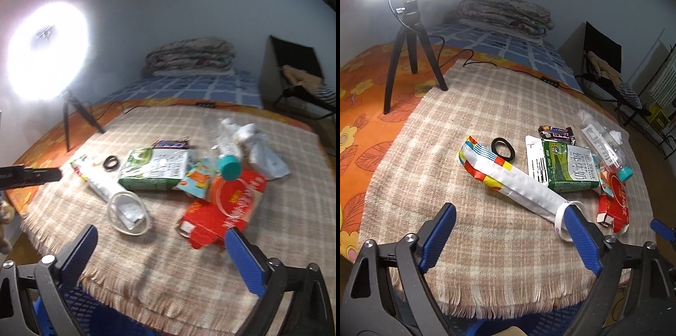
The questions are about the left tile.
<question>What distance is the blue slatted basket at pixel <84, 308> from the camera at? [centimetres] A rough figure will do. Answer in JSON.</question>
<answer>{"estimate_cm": 25}</answer>
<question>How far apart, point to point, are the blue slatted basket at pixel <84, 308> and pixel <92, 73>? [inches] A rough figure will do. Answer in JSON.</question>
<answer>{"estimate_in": 48}</answer>
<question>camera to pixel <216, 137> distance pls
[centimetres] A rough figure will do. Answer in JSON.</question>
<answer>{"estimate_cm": 36}</answer>
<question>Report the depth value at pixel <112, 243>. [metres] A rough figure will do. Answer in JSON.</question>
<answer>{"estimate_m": 0.20}</answer>
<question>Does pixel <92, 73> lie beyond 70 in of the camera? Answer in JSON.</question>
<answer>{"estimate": false}</answer>
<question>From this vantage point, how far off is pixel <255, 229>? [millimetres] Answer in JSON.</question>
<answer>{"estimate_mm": 188}</answer>
